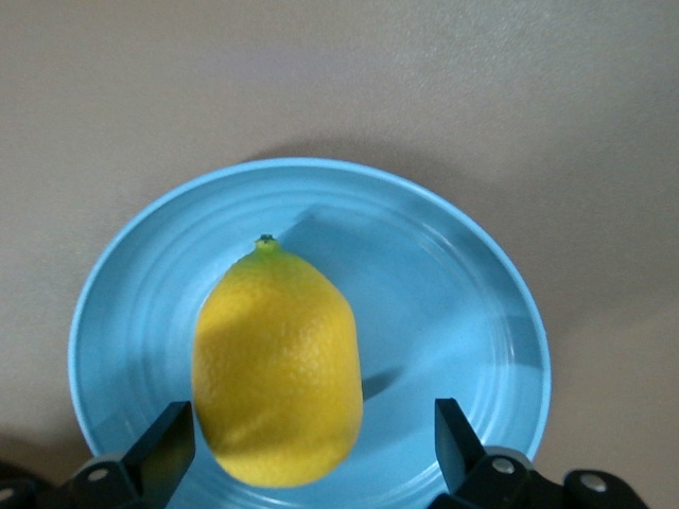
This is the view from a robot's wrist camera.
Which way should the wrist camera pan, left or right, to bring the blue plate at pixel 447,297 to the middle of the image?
right
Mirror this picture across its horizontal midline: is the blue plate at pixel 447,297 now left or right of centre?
right
